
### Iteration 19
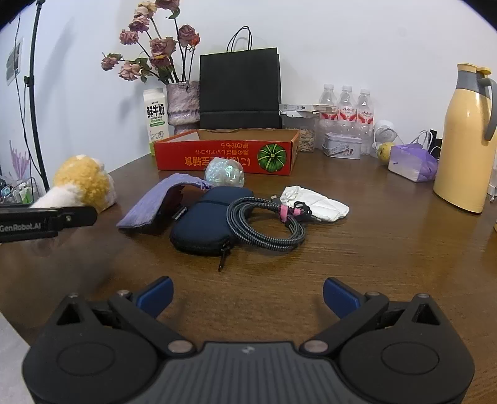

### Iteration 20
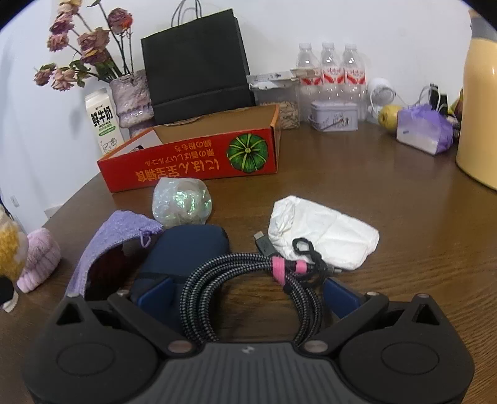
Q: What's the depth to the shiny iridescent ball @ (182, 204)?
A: I'd estimate 21.6 cm.
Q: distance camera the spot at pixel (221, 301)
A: 16.9 cm from the camera.
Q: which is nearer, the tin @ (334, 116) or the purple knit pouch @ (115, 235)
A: The nearer one is the purple knit pouch.
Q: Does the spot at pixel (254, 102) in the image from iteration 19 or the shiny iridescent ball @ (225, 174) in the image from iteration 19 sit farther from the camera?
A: The spot at pixel (254, 102) in the image from iteration 19 is further away.
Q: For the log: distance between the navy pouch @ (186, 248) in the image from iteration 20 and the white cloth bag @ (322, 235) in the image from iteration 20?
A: approx 11.4 cm
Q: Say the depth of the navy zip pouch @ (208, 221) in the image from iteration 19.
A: Close to 24.7 cm.
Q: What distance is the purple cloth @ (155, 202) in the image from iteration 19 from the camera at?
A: The camera is 26.5 cm from the purple cloth @ (155, 202) in the image from iteration 19.
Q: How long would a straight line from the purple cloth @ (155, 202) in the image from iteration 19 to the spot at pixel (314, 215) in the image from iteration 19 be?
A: 19.6 cm
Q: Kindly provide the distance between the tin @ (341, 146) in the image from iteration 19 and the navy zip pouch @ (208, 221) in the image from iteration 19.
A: Somewhere around 51.3 cm.
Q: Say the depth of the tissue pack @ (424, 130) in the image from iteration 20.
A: I'd say 31.8 cm.
